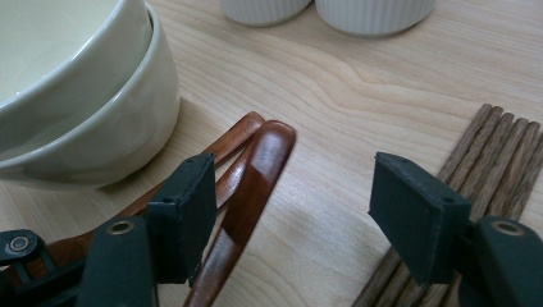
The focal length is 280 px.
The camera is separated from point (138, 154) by 14.8 cm.
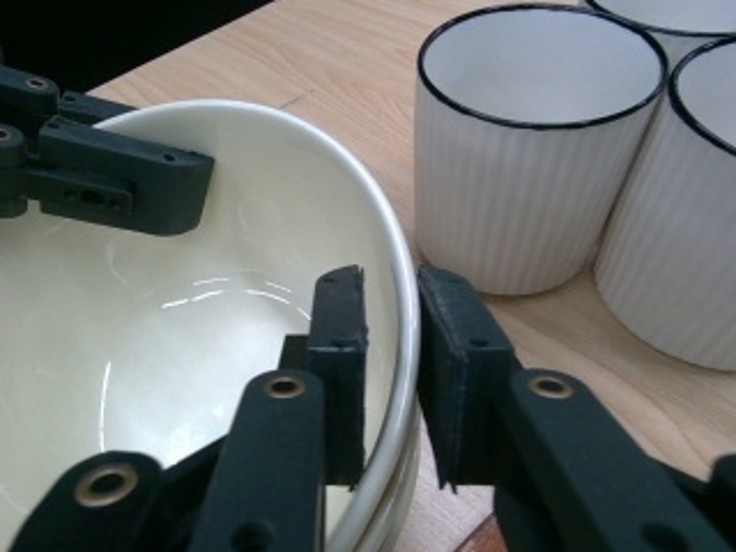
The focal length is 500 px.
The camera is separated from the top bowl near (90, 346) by 16.5 cm.
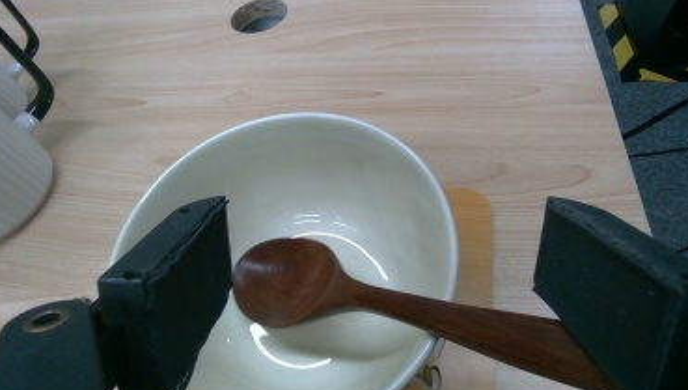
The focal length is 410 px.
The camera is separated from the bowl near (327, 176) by 18.3 cm.
